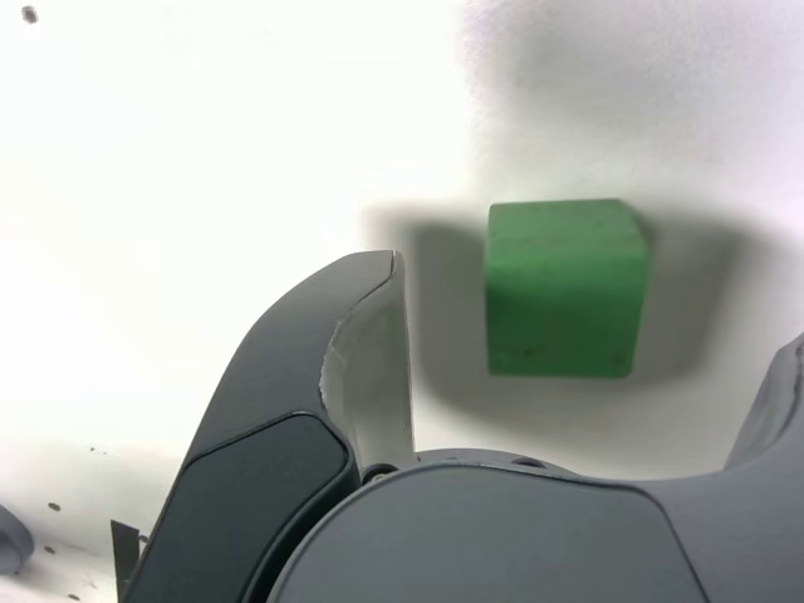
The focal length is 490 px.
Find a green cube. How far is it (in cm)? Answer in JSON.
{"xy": [565, 290], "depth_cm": 11.9}
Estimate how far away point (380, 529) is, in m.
0.06
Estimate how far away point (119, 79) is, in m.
0.16
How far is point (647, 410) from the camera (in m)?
0.19
